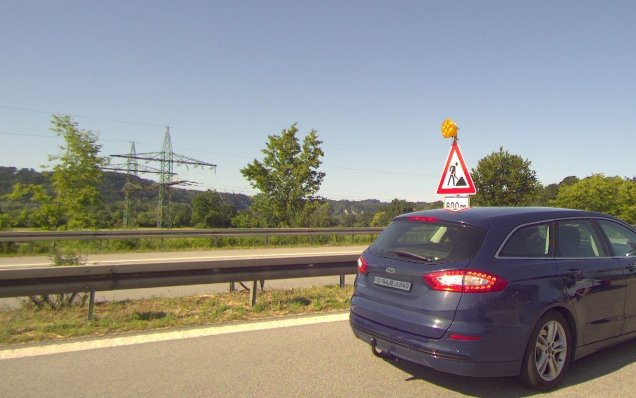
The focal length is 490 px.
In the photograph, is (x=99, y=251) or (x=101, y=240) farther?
(x=101, y=240)

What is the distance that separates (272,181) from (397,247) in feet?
84.0

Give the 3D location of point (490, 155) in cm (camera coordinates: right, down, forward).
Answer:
(1438, -346, 3915)

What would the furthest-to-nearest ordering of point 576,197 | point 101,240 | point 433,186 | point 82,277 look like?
point 576,197
point 101,240
point 433,186
point 82,277

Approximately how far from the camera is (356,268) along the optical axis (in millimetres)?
4554

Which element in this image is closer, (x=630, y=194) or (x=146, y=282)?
(x=146, y=282)

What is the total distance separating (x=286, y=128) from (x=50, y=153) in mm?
11246

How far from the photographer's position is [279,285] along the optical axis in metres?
10.6

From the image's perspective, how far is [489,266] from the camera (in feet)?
11.6

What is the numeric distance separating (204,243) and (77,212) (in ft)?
21.7

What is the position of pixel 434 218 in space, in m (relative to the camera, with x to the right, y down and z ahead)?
(0.99, 0.16, 4.04)

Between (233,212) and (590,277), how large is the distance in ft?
84.9

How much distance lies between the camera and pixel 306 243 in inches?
804

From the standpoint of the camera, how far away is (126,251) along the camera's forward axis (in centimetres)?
1741

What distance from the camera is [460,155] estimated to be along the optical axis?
9109mm

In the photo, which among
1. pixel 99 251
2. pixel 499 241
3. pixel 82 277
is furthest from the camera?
pixel 99 251

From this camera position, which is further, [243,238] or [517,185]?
[517,185]

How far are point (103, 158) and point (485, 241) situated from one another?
2154cm

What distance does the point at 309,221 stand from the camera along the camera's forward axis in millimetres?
24686

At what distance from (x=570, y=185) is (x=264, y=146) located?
3056 centimetres

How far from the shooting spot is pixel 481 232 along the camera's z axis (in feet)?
12.4

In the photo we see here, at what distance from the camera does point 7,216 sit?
20.1m

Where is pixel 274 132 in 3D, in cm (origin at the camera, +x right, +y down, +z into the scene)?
(-243, -366, 2844)
